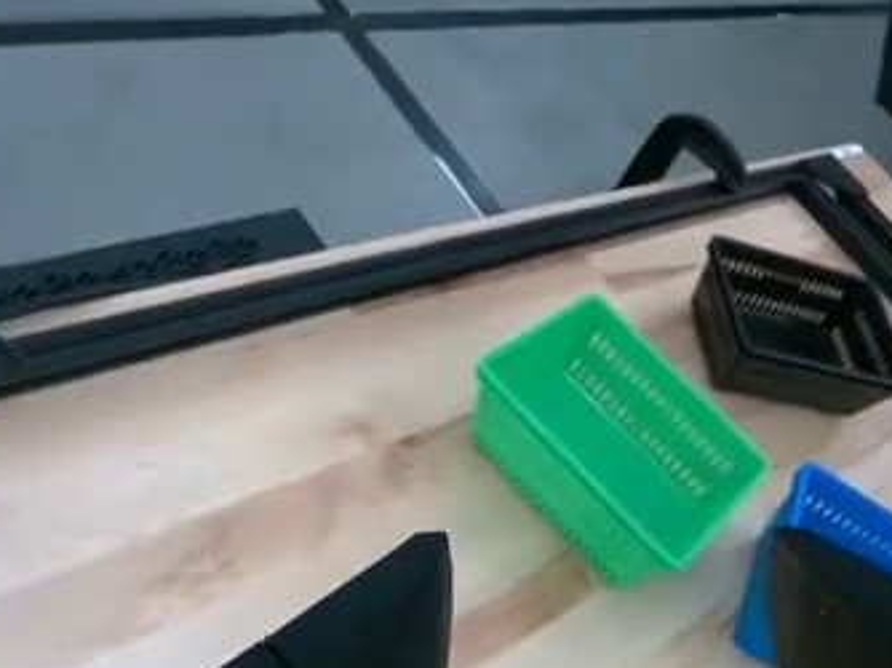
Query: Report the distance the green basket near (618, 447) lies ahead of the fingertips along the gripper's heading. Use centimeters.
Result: about 42 cm
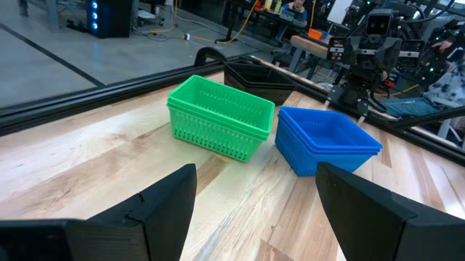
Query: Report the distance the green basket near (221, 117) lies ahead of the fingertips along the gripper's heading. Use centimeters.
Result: about 22 cm
